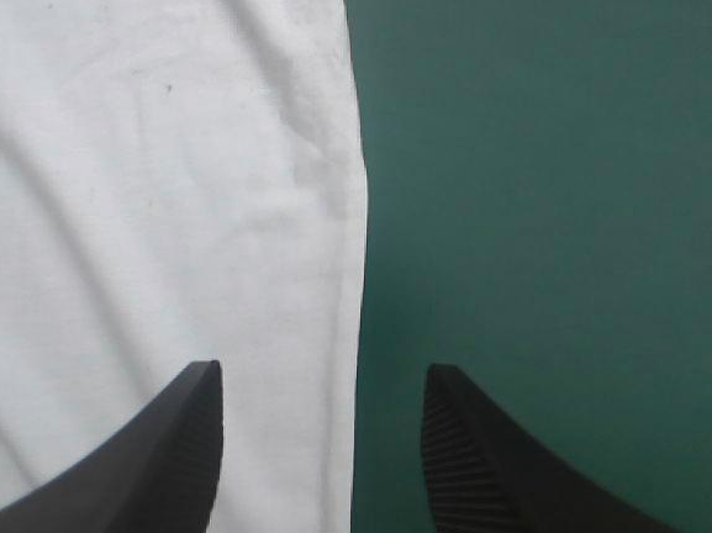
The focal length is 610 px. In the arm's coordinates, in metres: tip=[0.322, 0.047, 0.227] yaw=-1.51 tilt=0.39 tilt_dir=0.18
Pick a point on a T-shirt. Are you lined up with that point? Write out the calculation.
T-shirt: pixel (133, 201)
Spot straight below the gripper: (333, 331)
Error right in the picture ≈ -0.085 m
Error up in the picture ≈ 0.054 m
Picture right, in the arm's axes = (cos(yaw), sin(yaw)) = (cos(-1.51), sin(-1.51)) = (0.061, -0.998)
Picture up, in the arm's axes = (-sin(yaw), cos(yaw)) = (0.998, 0.061)
Move = error right * picture right + error up * picture up = -0.085 * (0.061, -0.998) + 0.054 * (0.998, 0.061) = (0.049, 0.088) m
Target = tip + move = (0.322, 0.047) + (0.049, 0.088) = (0.371, 0.135) m
Length of the move = sqrt(0.049^2 + 0.088^2) = 0.101 m
Lined up (within 0.02 m)? 0.101 >= 0.02, so no
